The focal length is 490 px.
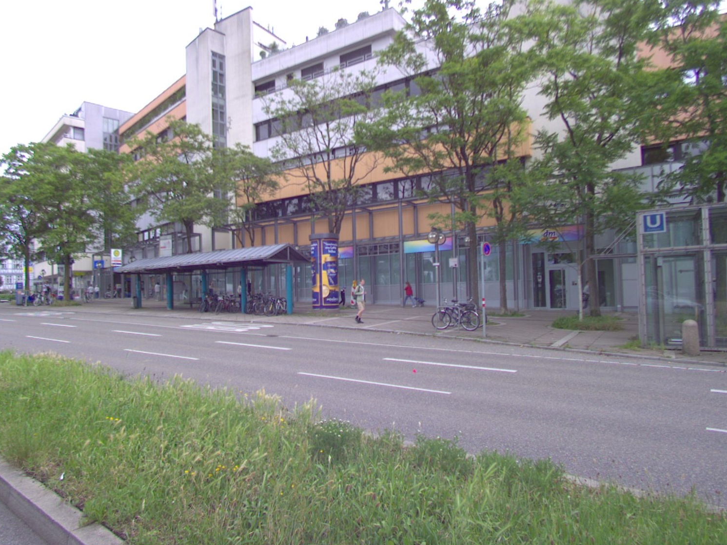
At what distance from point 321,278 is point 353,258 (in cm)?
699

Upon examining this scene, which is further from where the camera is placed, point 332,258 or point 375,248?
point 375,248

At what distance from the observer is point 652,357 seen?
39.1 feet

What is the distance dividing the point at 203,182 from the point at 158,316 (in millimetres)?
10116

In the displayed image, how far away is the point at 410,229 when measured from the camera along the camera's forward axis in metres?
32.4

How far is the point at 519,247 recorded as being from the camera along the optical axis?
94.8 feet

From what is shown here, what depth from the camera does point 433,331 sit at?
58.9 ft

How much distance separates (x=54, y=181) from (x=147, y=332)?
73.3 ft

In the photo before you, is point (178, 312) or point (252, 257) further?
point (178, 312)

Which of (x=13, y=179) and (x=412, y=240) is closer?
(x=412, y=240)

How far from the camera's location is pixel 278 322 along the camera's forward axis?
73.2 ft

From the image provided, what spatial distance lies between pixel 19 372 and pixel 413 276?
89.6 feet

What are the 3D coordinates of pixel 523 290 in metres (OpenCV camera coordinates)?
(9.13, 0.99, 28.80)

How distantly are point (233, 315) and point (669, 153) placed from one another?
1089 inches

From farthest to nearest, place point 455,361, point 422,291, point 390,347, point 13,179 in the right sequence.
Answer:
point 13,179 > point 422,291 > point 390,347 > point 455,361

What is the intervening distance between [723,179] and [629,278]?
37.9 feet

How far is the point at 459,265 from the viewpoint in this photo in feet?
91.4

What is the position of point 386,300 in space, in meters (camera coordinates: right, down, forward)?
(1.54, 1.87, 33.31)

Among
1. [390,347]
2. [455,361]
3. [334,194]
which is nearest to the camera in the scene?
[455,361]

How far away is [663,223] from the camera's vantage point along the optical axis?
42.1ft

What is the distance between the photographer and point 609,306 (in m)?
26.6

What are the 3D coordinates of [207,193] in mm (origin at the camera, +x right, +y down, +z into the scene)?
(-11410, -5605, 34860)

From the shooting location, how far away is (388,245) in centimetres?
3052
